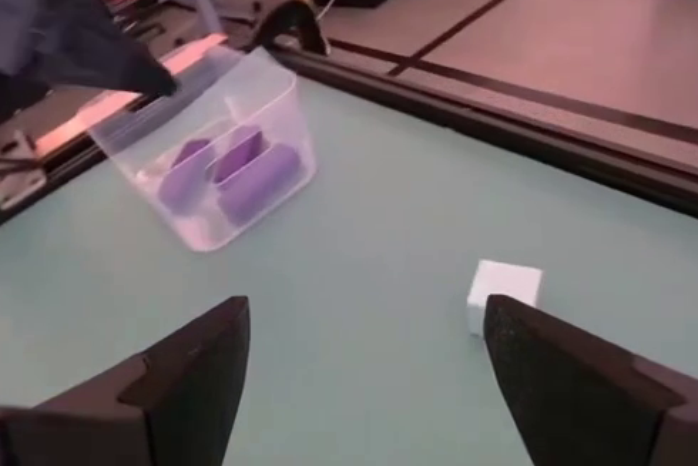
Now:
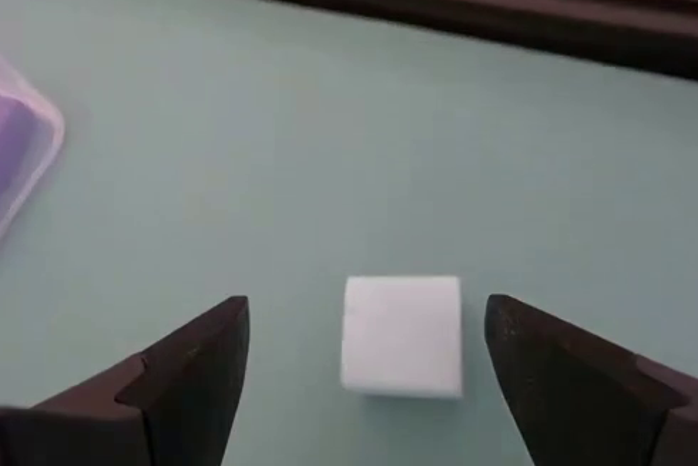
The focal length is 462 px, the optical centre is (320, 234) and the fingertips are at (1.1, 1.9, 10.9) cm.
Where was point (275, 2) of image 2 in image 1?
[463, 135]
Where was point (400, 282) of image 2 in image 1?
[510, 267]
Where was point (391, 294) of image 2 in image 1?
[503, 271]
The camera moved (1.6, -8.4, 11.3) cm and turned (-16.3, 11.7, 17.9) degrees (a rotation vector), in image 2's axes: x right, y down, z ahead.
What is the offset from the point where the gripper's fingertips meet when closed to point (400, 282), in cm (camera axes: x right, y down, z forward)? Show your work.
Match in image 1: (510, 267)
Lens distortion: small
With the camera's turn undone = (510, 267) rotated by (16.3, -11.7, -17.9) degrees = (393, 93)
Parallax in y = 93 - 282 = -189 px
Pixels from centre = 93 - 234 = -141 px
Depth = (focal length * move down - pixels from centre * move ahead) / parallax = (462 * (-8.4) - (-141) * 11.3) / (-189) = (-3880.8 - (-1593.3)) / (-189) = -2287.5 / (-189) = 12.1 cm
Right of the camera = (x - centre x) * depth / focal length = (400 - 320) * 12.1 / 462 = 2.1 cm
Down from the camera = (y - centre y) * depth / focal length = (282 - 234) * 12.1 / 462 = 1.3 cm
Offset = (right, down, depth) - fingertips = (2.1, 1.3, 12.1) - (1.1, 1.9, 10.9) = (1.0, -0.6, 1.2) cm
Would closing now pinch that exact spot? maybe
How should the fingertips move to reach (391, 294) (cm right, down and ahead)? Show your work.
Match in image 1: (503, 271)
Lens distortion: small
With the camera's turn undone = (503, 271) rotated by (16.3, -11.7, -17.9) degrees = (388, 99)
Parallax in y = 99 - 294 = -195 px
Pixels from centre = 99 - 234 = -135 px
Depth = (focal length * move down - pixels from centre * move ahead) / parallax = (462 * (-8.4) - (-135) * 11.3) / (-195) = (-3880.8 - (-1525.5)) / (-195) = -2355.3 / (-195) = 12.1 cm
Right of the camera = (x - centre x) * depth / focal length = (391 - 320) * 12.1 / 462 = 1.9 cm
Down from the camera = (y - centre y) * depth / focal length = (294 - 234) * 12.1 / 462 = 1.6 cm
Offset = (right, down, depth) - fingertips = (1.9, 1.6, 12.1) - (1.1, 1.9, 10.9) = (0.8, -0.3, 1.2) cm
Would closing now pinch that exact spot? maybe
